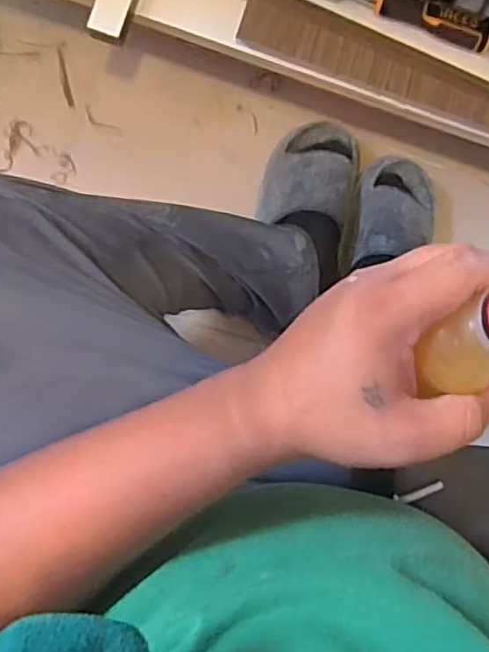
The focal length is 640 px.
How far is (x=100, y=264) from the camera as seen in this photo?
1.757ft

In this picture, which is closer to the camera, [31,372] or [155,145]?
[31,372]

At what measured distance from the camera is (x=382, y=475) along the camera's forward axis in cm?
45.1

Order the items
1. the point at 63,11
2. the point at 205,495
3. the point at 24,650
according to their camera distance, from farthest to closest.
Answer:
the point at 63,11, the point at 205,495, the point at 24,650

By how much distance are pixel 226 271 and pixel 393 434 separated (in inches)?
15.91

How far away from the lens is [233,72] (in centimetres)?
83.9

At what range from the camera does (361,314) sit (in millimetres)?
270

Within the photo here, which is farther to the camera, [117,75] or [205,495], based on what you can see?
[117,75]

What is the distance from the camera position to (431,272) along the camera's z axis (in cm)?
26.4

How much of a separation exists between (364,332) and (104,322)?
0.833ft

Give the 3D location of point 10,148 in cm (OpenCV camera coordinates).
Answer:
(-28.6, -22.6, 84.0)

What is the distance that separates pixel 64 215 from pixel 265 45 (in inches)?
12.86

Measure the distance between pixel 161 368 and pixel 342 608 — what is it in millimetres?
236

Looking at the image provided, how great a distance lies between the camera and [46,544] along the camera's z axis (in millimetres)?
308

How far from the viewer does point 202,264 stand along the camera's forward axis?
0.638 metres

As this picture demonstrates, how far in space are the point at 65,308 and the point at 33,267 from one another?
0.117 feet

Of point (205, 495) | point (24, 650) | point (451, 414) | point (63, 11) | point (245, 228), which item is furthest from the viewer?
point (63, 11)

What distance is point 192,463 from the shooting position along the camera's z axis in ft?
0.983

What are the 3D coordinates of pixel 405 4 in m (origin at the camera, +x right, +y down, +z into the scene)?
(0.173, -0.342, 0.647)

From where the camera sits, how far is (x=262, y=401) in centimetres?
29.5

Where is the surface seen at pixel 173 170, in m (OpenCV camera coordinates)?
(-0.087, -0.209, 0.859)

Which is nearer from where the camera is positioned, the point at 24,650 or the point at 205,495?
the point at 24,650

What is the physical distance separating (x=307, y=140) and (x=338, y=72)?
0.434 feet
